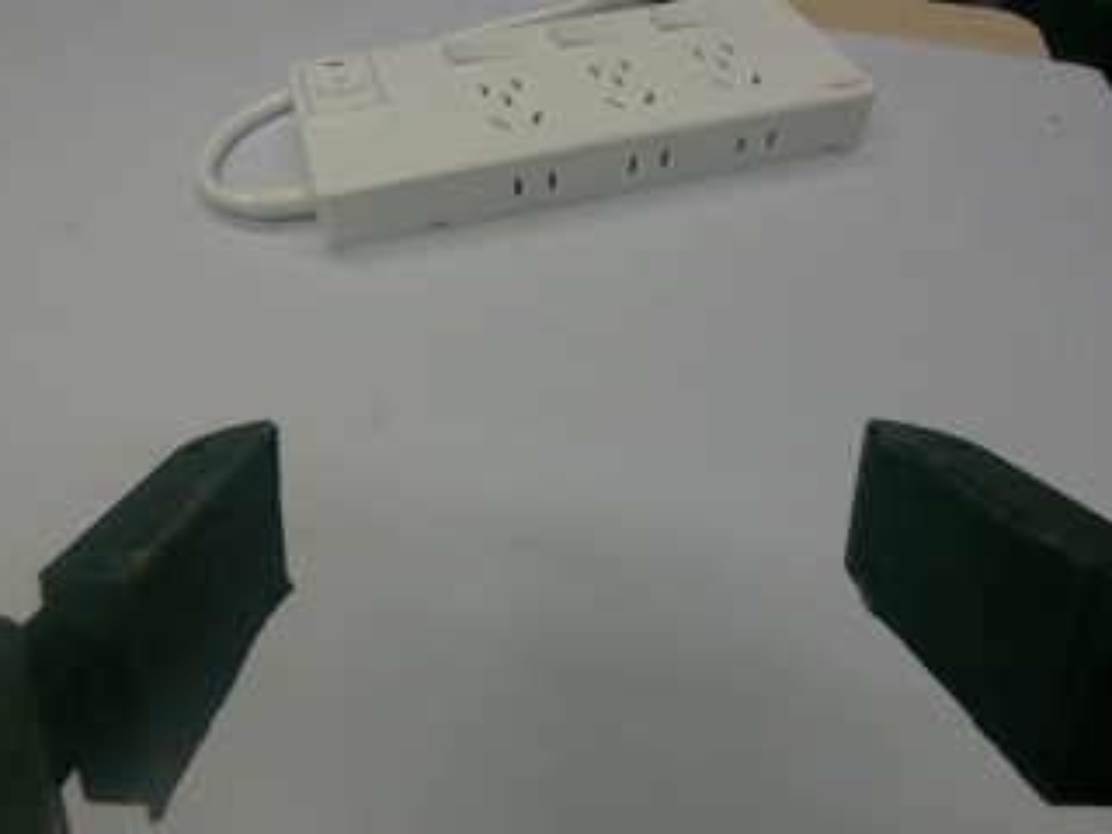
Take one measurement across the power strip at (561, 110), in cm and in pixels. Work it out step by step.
Actual size ≈ 21.0 cm
Opposite edges: (307, 157), (847, 59)
Size in pixels = √((847 - 307)² + (157 - 59)²) = 549 px
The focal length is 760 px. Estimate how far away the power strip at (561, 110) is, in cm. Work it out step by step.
Distance = focal length · actual size / size in pixels = 760 · 21.0 / 549 = 29.1 cm
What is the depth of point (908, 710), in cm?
17.2
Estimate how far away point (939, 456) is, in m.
0.085
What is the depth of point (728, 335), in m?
0.241
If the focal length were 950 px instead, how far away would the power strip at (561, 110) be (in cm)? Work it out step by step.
Distance = focal length · actual size / size in pixels = 950 · 21.0 / 549 = 36.3 cm
